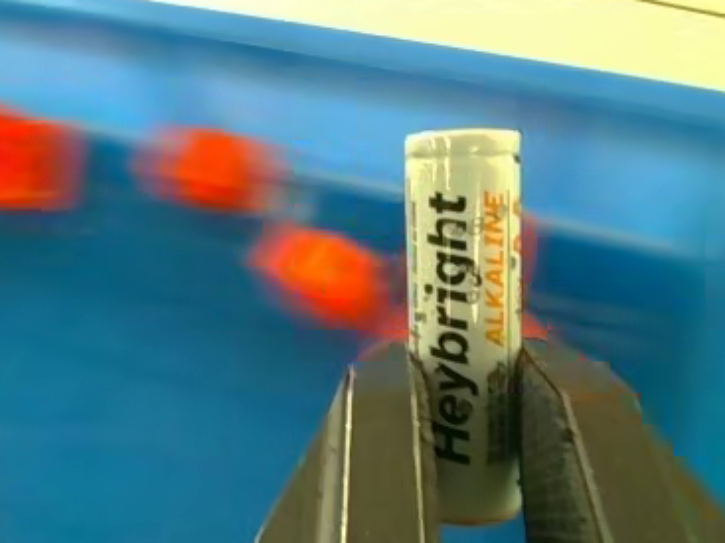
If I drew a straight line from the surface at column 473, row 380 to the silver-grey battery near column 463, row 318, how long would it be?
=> Around 0.7cm
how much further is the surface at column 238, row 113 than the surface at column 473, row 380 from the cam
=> Around 14.4cm
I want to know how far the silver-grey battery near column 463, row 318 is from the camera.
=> Around 8.8cm
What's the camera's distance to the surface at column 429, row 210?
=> Around 8.8cm
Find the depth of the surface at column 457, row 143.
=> Around 8.5cm
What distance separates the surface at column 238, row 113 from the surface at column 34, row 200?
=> Around 7.1cm
